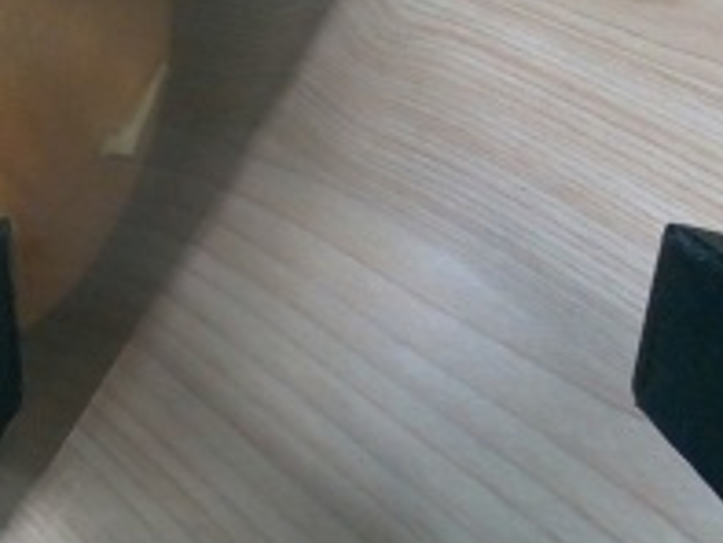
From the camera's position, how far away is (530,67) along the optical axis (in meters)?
0.19

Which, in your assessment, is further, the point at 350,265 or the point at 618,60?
the point at 618,60

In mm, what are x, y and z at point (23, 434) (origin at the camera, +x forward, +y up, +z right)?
(152, -33, -67)

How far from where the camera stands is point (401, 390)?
0.515 feet

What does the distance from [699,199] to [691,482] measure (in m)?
0.06

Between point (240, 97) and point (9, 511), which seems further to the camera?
point (240, 97)

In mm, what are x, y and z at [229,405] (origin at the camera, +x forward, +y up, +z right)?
(156, -26, -26)

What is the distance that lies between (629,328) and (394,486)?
5.5cm

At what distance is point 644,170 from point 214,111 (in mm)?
97

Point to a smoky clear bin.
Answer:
[280, 12]

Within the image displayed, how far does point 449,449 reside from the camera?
0.15 metres

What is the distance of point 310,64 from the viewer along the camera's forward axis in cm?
19.5

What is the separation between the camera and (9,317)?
9.0 cm

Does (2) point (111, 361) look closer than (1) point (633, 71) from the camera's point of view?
Yes

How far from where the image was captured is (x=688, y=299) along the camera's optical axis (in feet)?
0.32

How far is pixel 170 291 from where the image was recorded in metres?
0.17

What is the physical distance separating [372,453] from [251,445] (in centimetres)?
2.3

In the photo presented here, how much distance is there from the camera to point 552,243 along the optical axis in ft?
0.56
